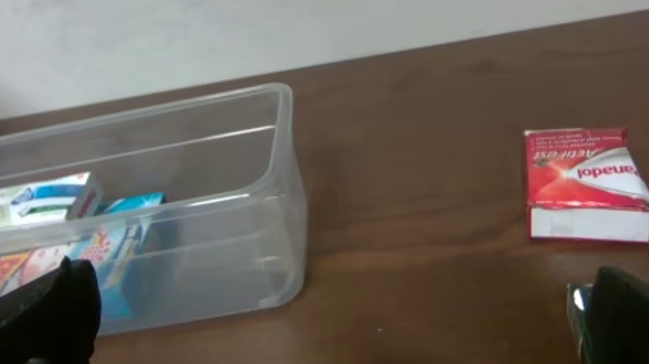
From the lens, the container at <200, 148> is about 37.3 centimeters away.
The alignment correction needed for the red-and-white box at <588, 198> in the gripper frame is 14.6 centimeters to the right and 9.2 centimeters down.
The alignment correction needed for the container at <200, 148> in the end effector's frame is 11.0 centimeters to the left and 10.2 centimeters down.
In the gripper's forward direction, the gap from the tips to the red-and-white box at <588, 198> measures 17.8 centimeters.
